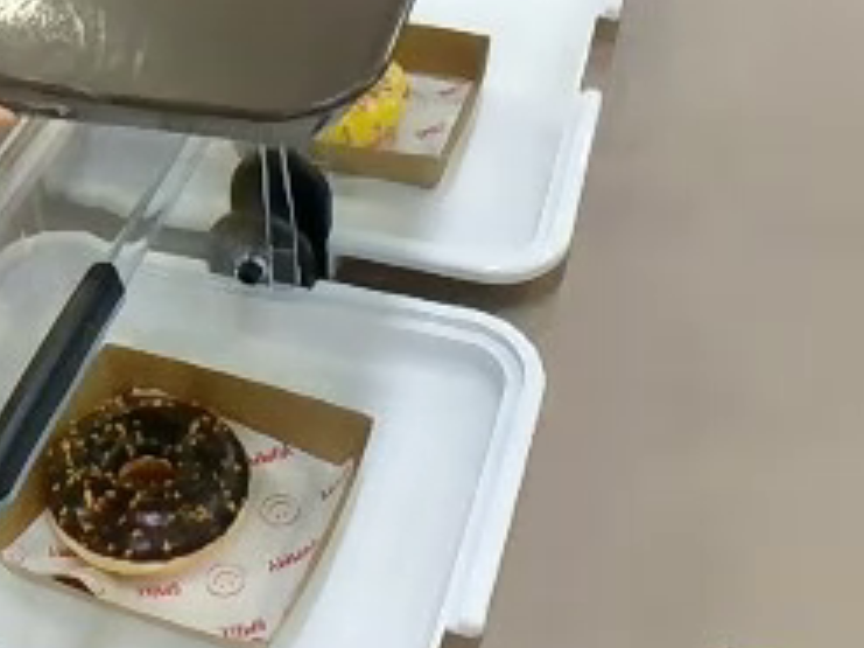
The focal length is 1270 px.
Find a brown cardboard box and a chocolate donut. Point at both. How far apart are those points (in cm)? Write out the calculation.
Brown cardboard box: pixel (295, 418), depth: about 59.5 cm
Chocolate donut: pixel (148, 481), depth: about 56.2 cm
Gap across the image: about 7.2 cm
Depth gap = 59.5 - 56.2 = 3.3 cm
Distance = sqrt(gap across the image^2 + depth gap^2) = sqrt(7.2^2 + 3.3^2) = 7.9 cm
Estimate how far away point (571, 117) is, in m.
0.738
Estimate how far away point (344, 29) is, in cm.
45.7
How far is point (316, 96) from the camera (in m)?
0.430
